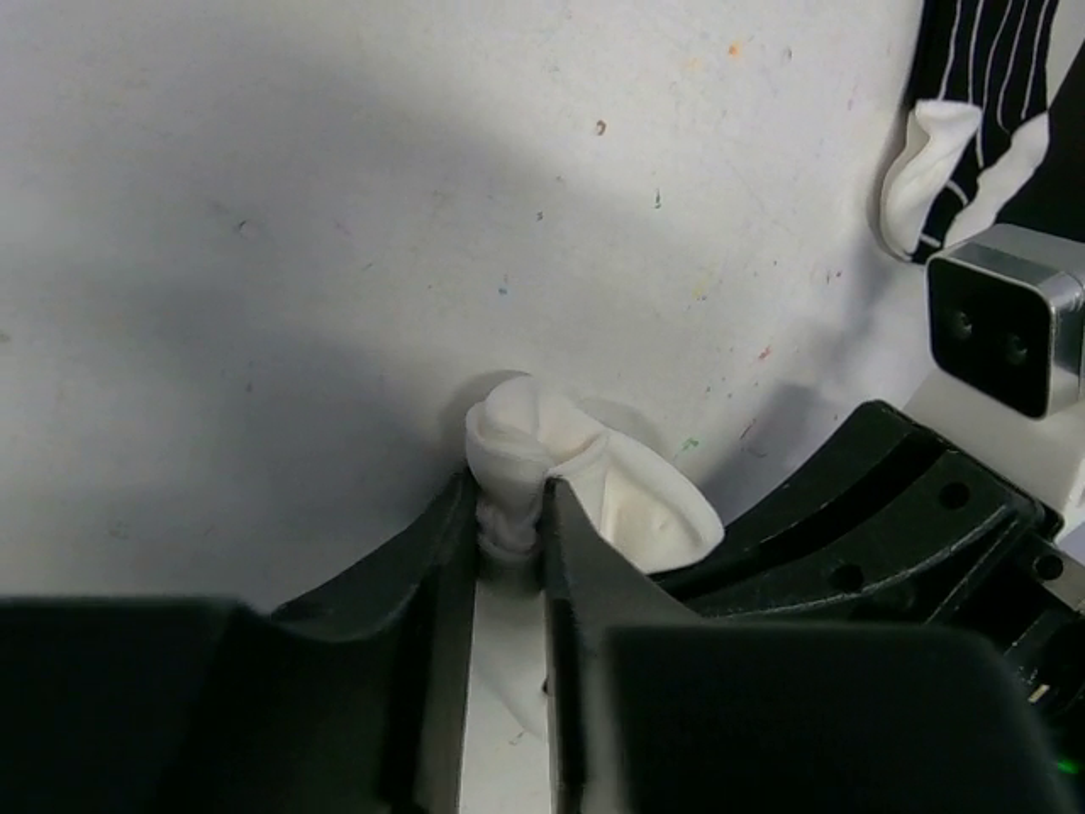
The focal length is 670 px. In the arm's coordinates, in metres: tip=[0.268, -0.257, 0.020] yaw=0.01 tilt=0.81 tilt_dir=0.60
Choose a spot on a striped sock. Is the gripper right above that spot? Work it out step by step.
Striped sock: pixel (977, 89)
Where the gripper would land: (513, 490)
Error right in the picture ≈ 0.182 m
Error up in the picture ≈ 0.081 m
Picture right, in the arm's axes = (cos(yaw), sin(yaw)) = (cos(0.01), sin(0.01)) = (1.000, 0.010)
Picture up, in the arm's axes = (-sin(yaw), cos(yaw)) = (-0.010, 1.000)
Move = error right × picture right + error up × picture up = 0.182 × (1.000, 0.010) + 0.081 × (-0.010, 1.000) = (0.181, 0.083) m
New position = tip + move = (0.268, -0.257) + (0.181, 0.083) = (0.449, -0.174) m
Distance to move = √(0.181² + 0.083²) = 0.199 m
Lined up (within 0.02 m)? 0.199 ≥ 0.02, so no
